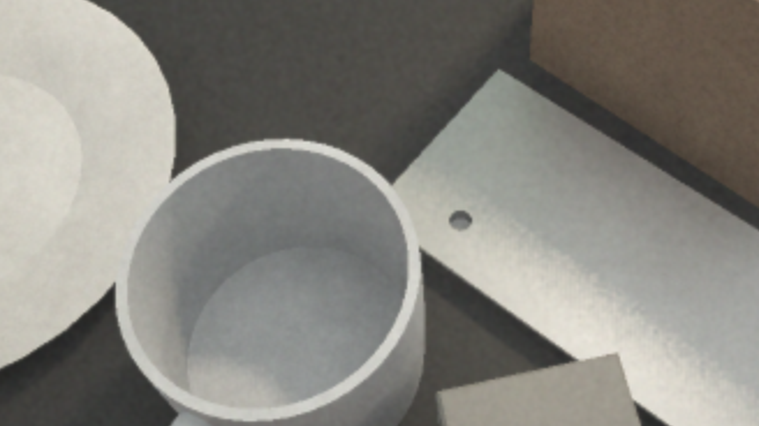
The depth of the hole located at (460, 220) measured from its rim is 0.6 centimetres.
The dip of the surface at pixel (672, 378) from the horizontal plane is 0°.
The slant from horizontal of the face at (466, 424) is 0°.
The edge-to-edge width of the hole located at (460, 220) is 0.7 centimetres.
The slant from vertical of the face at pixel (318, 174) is 0°.
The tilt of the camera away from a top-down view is 27°.
